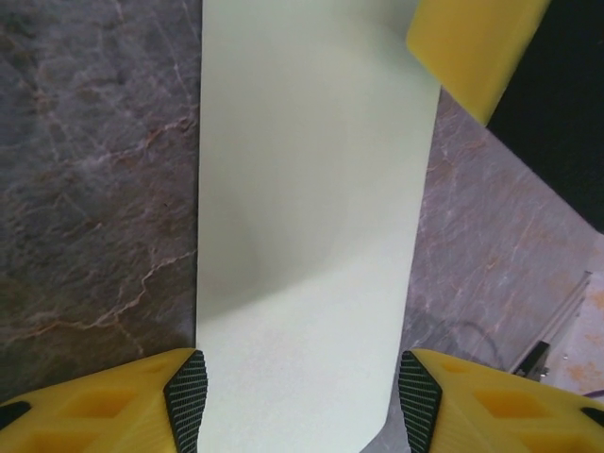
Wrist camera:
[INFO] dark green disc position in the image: not visible
[INFO] point x=144, y=173 z distance from camera: 73 millimetres
[INFO] closest to lens, point x=460, y=230 or point x=455, y=352: point x=460, y=230
